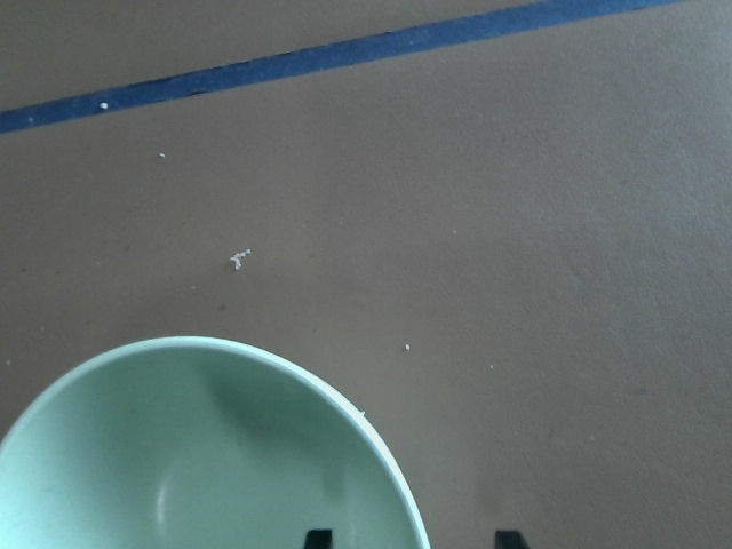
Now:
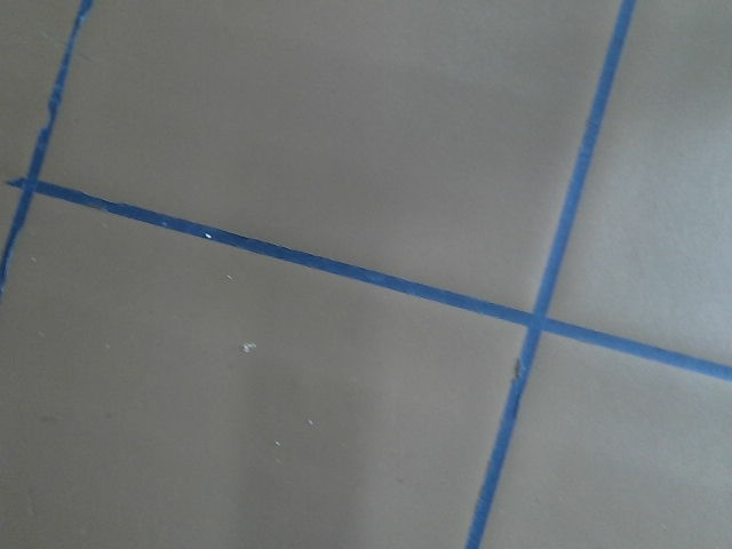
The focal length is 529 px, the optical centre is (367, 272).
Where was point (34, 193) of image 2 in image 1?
out of view
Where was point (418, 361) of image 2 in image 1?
[561, 148]
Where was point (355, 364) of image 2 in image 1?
[443, 205]
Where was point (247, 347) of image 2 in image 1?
[238, 259]
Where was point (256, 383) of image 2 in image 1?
[279, 317]
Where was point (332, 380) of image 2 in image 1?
[413, 252]
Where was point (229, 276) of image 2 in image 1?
[163, 154]
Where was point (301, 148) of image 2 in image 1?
out of view
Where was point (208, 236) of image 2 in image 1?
[107, 106]
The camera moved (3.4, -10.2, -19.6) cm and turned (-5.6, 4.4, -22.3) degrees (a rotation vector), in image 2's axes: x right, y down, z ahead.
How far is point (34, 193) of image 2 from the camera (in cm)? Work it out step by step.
Same point in image 1: out of view, so can't triangulate
Depth ≈ 40.8 cm
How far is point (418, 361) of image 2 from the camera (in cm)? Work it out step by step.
Same point in image 1: (561, 148)
Lens distortion: small
Without the rotation = (561, 148) rotated by (5.6, -4.4, 22.3) degrees = (562, 173)
Disparity in y = 173 - 361 = -188 px
Pixels from centre = 173 - 272 = -99 px
Depth = (focal length * move down - pixels from centre * move ahead) / disparity = (529 * (-10.2) - (-99) * (-19.6)) / (-188) = (-5395.8 - 1940.4) / (-188) = -7336.2 / (-188) = 39.0 cm
